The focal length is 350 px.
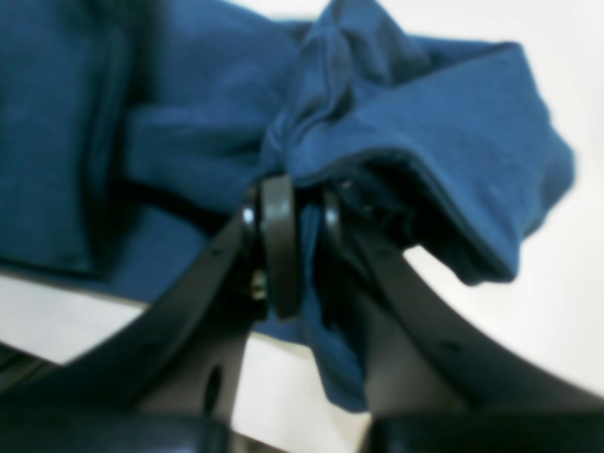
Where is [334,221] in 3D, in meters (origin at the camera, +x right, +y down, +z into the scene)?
(0.009, -0.001, 0.092)

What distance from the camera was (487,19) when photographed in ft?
0.599

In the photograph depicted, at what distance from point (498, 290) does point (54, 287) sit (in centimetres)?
23.2

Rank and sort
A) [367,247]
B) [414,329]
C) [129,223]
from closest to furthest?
[414,329]
[367,247]
[129,223]

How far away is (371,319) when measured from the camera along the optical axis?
2.93 inches

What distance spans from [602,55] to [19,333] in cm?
34.4

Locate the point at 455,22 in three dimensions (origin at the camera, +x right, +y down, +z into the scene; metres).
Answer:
(0.081, -0.107, 0.180)

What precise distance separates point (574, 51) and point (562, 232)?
0.103 metres

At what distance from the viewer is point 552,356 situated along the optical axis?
0.202 metres

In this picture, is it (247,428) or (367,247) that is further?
(247,428)

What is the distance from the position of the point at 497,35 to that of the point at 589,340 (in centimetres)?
18.6

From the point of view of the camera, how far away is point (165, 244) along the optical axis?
163 mm

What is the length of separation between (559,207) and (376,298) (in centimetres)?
18.3

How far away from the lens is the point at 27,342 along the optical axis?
0.165 m

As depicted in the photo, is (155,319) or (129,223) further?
(129,223)

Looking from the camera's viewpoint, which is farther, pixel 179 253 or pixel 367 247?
pixel 179 253

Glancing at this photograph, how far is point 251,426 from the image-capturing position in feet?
0.592

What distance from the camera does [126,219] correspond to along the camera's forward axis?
0.162 meters

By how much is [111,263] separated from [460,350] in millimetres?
156

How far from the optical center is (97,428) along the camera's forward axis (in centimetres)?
3.5

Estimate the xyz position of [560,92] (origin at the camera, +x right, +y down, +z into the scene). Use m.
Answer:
(0.146, -0.076, 0.192)

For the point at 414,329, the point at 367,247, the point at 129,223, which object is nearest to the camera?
the point at 414,329

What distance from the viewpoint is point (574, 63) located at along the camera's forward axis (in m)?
0.192
